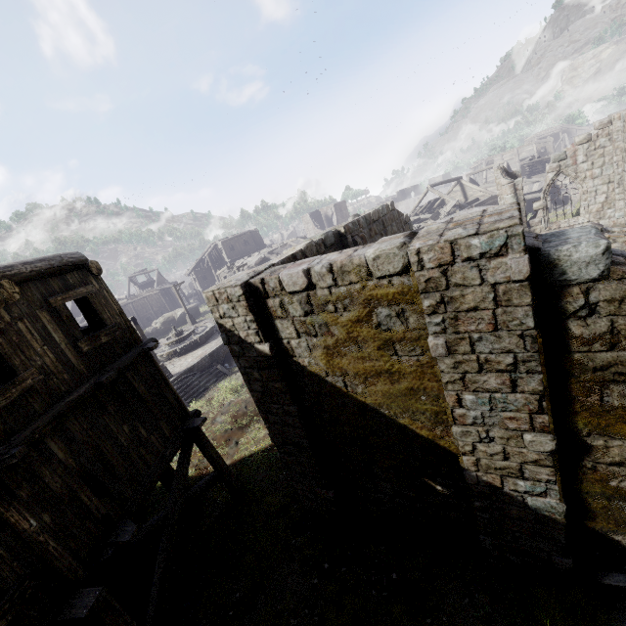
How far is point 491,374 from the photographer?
14.4 ft

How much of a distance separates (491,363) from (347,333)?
7.61ft

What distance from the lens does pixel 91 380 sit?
7.33 meters

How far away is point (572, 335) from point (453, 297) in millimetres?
1538

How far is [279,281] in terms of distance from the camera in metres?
6.04

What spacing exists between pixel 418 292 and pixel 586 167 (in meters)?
19.9

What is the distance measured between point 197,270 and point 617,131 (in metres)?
47.4

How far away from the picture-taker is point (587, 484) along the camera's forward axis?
474cm

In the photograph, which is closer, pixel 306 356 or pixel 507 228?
pixel 507 228

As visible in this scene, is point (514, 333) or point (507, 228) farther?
point (514, 333)

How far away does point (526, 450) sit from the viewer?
4664mm

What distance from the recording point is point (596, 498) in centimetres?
477

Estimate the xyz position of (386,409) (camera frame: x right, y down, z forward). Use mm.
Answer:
(1428, 1863, 6051)

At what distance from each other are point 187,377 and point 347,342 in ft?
61.1

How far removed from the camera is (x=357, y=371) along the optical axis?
236 inches

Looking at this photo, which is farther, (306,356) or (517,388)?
(306,356)

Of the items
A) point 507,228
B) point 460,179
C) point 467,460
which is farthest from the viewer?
point 460,179

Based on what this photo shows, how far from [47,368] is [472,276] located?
818cm

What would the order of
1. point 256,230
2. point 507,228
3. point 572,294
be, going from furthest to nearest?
point 256,230
point 572,294
point 507,228

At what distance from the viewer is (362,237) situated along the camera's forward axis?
1060cm

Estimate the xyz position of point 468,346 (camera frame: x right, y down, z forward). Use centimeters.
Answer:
(217, 47, 439)

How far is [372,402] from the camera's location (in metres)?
6.17

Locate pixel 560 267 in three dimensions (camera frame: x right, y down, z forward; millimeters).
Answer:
(2943, -540, 3715)
